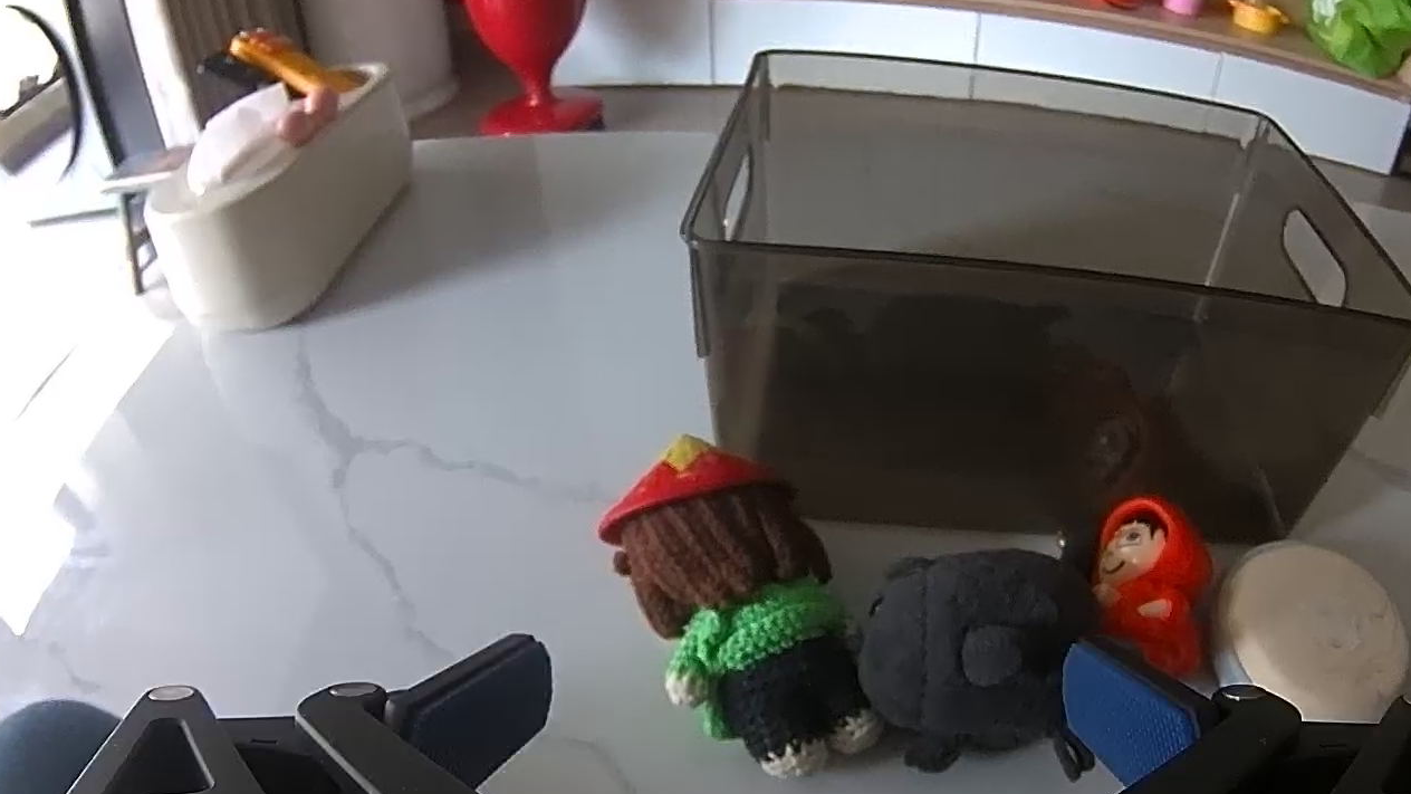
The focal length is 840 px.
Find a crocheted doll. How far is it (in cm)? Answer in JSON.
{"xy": [727, 570], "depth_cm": 26.6}
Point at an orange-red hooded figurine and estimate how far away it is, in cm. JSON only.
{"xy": [1155, 570], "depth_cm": 29.1}
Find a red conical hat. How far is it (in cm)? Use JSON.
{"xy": [690, 469], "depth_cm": 28.1}
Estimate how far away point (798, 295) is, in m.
0.265
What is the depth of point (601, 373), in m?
0.399
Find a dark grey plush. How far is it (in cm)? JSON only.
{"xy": [969, 635], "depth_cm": 24.1}
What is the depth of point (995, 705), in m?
0.244
